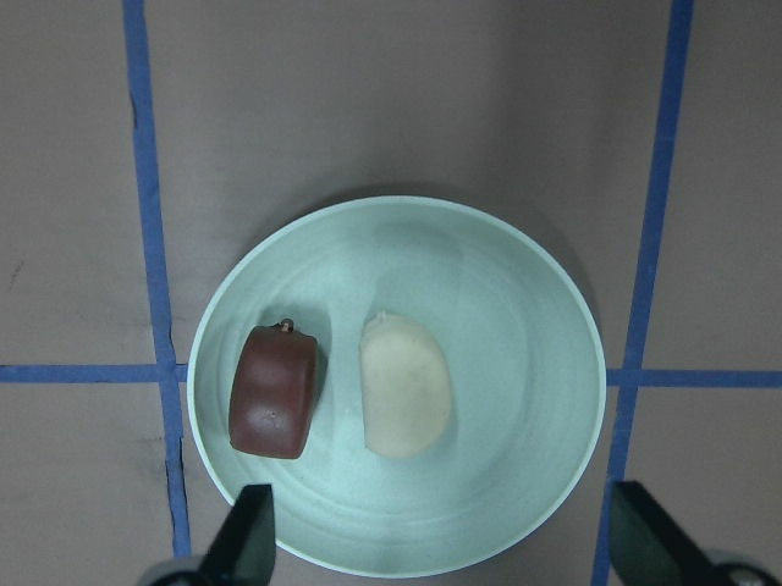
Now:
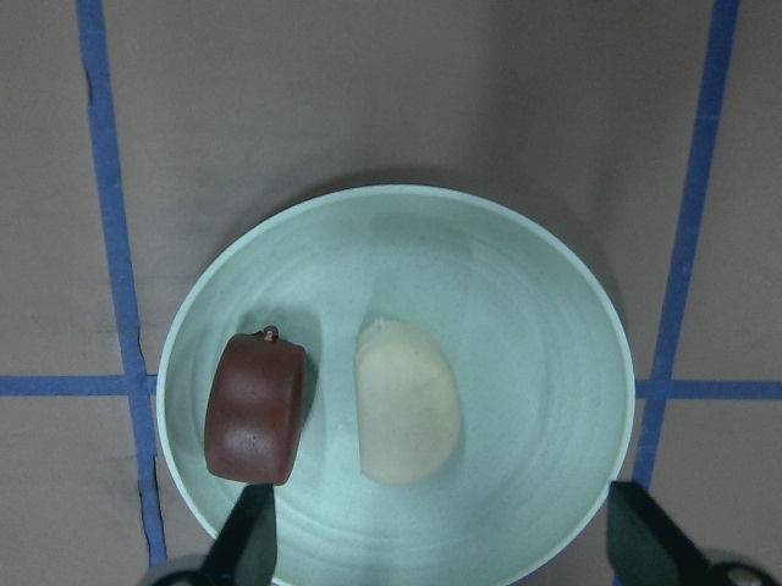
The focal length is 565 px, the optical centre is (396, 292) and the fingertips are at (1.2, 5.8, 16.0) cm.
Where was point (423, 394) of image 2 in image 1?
[419, 377]
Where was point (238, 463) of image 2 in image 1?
[259, 436]
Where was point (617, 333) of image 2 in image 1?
[589, 326]
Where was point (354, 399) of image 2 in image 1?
[360, 384]
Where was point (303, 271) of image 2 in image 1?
[316, 271]
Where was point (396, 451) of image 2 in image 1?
[396, 426]
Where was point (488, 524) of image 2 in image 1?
[479, 500]
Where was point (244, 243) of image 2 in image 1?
[265, 246]
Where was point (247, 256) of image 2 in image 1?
[267, 258]
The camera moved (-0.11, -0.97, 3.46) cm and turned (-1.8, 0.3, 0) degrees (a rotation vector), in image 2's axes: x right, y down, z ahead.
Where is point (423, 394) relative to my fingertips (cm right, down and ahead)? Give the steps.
Same point in image 1: (419, 377)
Lens distortion: small
Without the rotation = (419, 377) rotated by (1.8, -0.3, 0) degrees = (416, 359)
Parallax in y = 359 - 394 = -35 px
Pixels from centre = 359 - 292 = 67 px
Depth = (focal length · move down - pixels from centre · move ahead) / parallax = (565 · (-0.97) - 67 · 3.46) / (-35) = (-548.05 - 231.82) / (-35) = -779.87 / (-35) = 22.3 cm
Right of the camera = (x - centre x) · depth / focal length = (423 - 396) · 22.3 / 565 = 1.1 cm
Down from the camera = (y - centre y) · depth / focal length = (394 - 292) · 22.3 / 565 = 4.0 cm
Offset = (right, down, depth) - fingertips = (1.1, 4.0, 22.3) - (1.2, 5.8, 16.0) = (-0.1, -1.8, 6.3) cm
Between the fingers? no
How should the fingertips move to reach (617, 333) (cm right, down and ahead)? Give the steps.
Same point in image 1: (589, 326)
Lens distortion: small
Without the rotation = (589, 326) rotated by (1.8, -0.3, 0) degrees = (585, 308)
Parallax in x = 585 - 617 = -32 px
Pixels from centre = 585 - 396 = 189 px
Depth = (focal length · move right - pixels from centre · move ahead) / parallax = (565 · (-0.11) - 189 · 3.46) / (-32) = (-62.15 - 653.94) / (-32) = -716.09 / (-32) = 22.4 cm
Right of the camera = (x - centre x) · depth / focal length = (617 - 396) · 22.4 / 565 = 8.8 cm
Down from the camera = (y - centre y) · depth / focal length = (333 - 292) · 22.4 / 565 = 1.6 cm
Offset = (right, down, depth) - fingertips = (8.8, 1.6, 22.4) - (1.2, 5.8, 16.0) = (7.6, -4.2, 6.4) cm
Between the fingers? no
